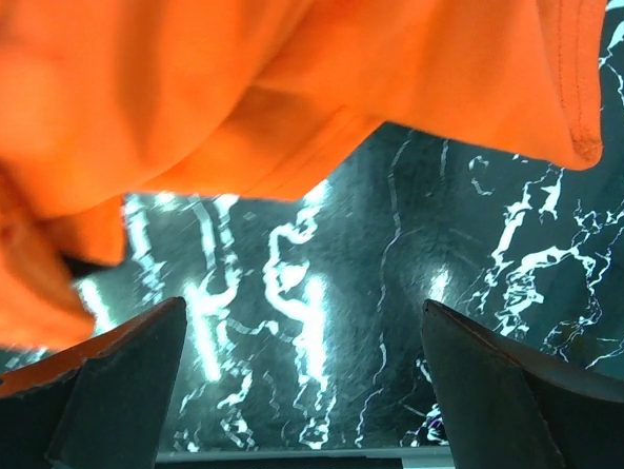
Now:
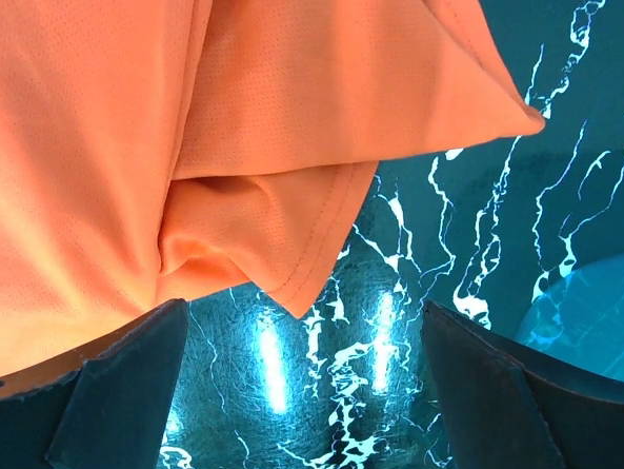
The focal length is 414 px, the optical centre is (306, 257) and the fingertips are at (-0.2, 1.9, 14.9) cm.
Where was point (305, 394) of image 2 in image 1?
[471, 304]
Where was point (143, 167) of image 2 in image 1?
out of view
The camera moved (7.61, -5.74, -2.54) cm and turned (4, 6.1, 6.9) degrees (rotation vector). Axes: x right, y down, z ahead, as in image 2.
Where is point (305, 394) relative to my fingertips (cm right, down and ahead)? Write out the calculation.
Match in image 1: (471, 304)
Lens distortion: small
Without the rotation = (471, 304) rotated by (-4, -6.1, -6.9) degrees = (429, 314)
Parallax in x = 429 − 305 = 124 px
Pixels from centre = 429 − 306 = 123 px
Depth = (focal length × move right − pixels from centre × move ahead) ÷ parallax = (414 × 7.61 − 123 × (-2.54)) ÷ 124 = (3150.54 − (-312.42)) ÷ 124 = 3462.96 ÷ 124 = 27.9 cm
Right of the camera = (x − centre x) × depth ÷ focal length = (305 − 306) × 27.9 ÷ 414 = -0.1 cm
Down from the camera = (y − centre y) × depth ÷ focal length = (394 − 257) × 27.9 ÷ 414 = 9.2 cm
Offset = (right, down, depth) − fingertips = (-0.1, 9.2, 27.9) − (-0.2, 1.9, 14.9) = (0.1, 7.3, 13.0) cm
If I closed now, would that point be between the fingertips? no
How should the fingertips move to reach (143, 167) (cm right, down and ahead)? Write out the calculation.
Match in image 1: out of view, so can't triangulate
Depth ≈ 14.2 cm
Right of the camera = (x − centre x) × depth ÷ focal length = (143 − 306) × 14.2 ÷ 414 = -5.6 cm
Down from the camera = (y − centre y) × depth ÷ focal length = (167 − 257) × 14.2 ÷ 414 = -3.1 cm
Offset = (right, down, depth) − fingertips = (-5.6, -3.1, 14.2) − (-0.2, 1.9, 14.9) = (-5.4, -5.0, -0.7) cm
If I closed now, would that point be between the fingertips? no
